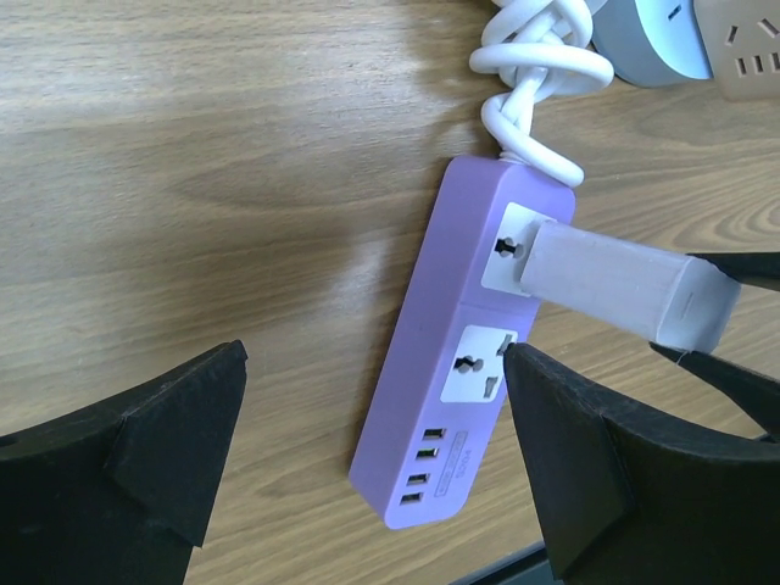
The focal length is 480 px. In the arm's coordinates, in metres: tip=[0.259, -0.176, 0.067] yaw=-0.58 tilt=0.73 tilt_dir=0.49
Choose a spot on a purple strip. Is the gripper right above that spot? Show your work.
Purple strip: pixel (445, 305)
Spot straight below the gripper: (326, 305)
Error right in the picture: about 0.040 m
Error up in the picture: about 0.003 m
Picture right, in the arm's axes = (cos(yaw), sin(yaw)) = (cos(-0.58), sin(-0.58)) = (0.836, -0.548)
Picture up, in the arm's axes = (-sin(yaw), cos(yaw)) = (0.548, 0.836)
Move = error right * picture right + error up * picture up = 0.040 * (0.836, -0.548) + 0.003 * (0.548, 0.836) = (0.035, -0.019) m
Goal = tip + move = (0.259, -0.176) + (0.035, -0.019) = (0.294, -0.195) m
Length of the move = sqrt(0.035^2 + (-0.019)^2) = 0.040 m
Lined up (within 0.02 m)? 0.040 >= 0.02, so no
